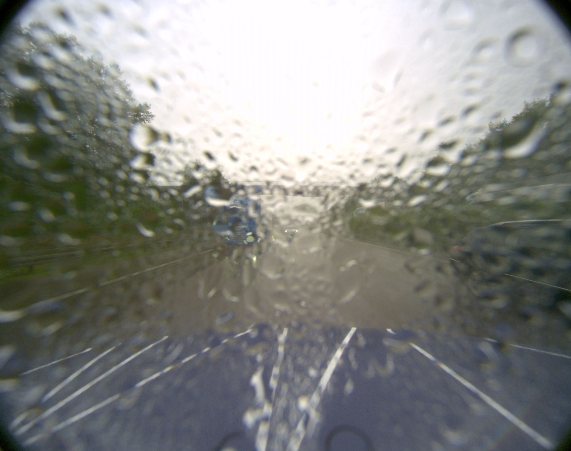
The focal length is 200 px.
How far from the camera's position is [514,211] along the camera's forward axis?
6647 millimetres

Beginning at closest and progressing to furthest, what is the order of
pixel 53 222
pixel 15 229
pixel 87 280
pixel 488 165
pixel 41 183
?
pixel 87 280
pixel 15 229
pixel 53 222
pixel 41 183
pixel 488 165

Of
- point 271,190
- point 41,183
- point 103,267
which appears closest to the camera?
point 103,267

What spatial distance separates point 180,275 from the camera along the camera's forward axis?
720 centimetres

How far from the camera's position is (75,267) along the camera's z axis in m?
9.09

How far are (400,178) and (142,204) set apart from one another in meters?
75.5

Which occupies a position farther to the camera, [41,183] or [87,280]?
[41,183]

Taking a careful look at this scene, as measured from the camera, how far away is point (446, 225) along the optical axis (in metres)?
9.28

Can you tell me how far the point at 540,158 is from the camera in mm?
24750

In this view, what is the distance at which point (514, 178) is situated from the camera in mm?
28924

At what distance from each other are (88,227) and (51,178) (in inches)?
186

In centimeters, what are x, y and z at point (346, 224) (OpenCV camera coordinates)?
(714, -34, 2383)

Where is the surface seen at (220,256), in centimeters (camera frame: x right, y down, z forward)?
(-383, 166, 1159)

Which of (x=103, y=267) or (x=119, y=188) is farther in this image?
(x=119, y=188)

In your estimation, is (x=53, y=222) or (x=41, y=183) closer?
(x=53, y=222)

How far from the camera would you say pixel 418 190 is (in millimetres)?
51819

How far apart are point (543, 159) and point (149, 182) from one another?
53.1m

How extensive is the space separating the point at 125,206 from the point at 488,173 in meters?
50.7

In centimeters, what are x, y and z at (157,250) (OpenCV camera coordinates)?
(-967, 170, 1502)

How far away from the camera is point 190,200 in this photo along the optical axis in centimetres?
2421

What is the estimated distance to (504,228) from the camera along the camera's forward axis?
21.1ft

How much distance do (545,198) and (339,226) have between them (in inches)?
727

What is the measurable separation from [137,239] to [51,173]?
713 centimetres
